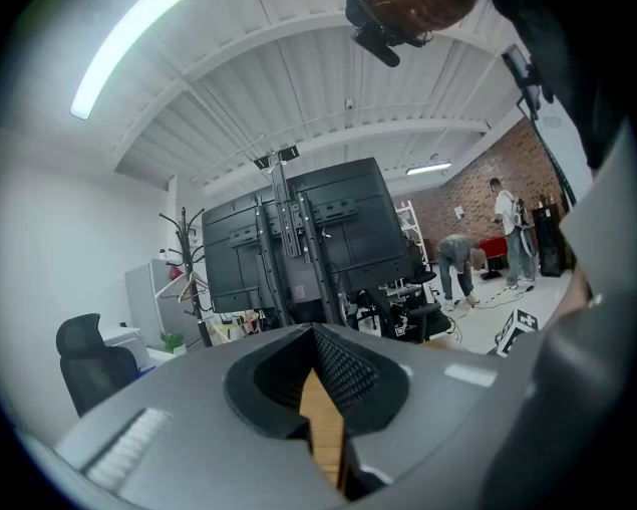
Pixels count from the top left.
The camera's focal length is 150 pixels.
### What is the direct line distance between the spot at (220,329) and the spot at (410,298)? [cm] Digits only.
206

### How big is the depth gap between the spot at (262,151) and the spot at (220,329)? [cm] Digits only.
34

### What depth does the camera see the spot at (308,137) at? [cm] Digits only.
177

### In terms of distance to the camera, which is greater: the spot at (381,203) or the spot at (410,298)?
spot at (410,298)

### Let me know the depth of the spot at (331,255). [cm] Digits only.
72

### Calculate the distance from the spot at (381,203) to the spot at (308,137). [cm] Digits only.
180

### The spot at (290,181): less than 40cm from camera?
no

### Give an estimate of the distance between the spot at (262,151) and the spot at (290,181). [cm] Digits only.
158

